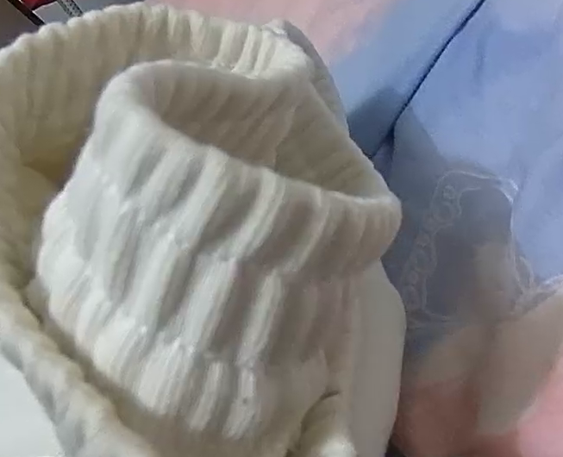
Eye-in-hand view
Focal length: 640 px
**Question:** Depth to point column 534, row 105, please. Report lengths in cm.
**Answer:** About 21 cm.

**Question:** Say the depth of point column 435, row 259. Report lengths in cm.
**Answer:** About 21 cm.

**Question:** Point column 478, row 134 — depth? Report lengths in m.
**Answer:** About 0.22 m.

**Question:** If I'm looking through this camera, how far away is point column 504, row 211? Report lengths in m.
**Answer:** About 0.20 m.

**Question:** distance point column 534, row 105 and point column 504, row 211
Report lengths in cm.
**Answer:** About 4 cm.

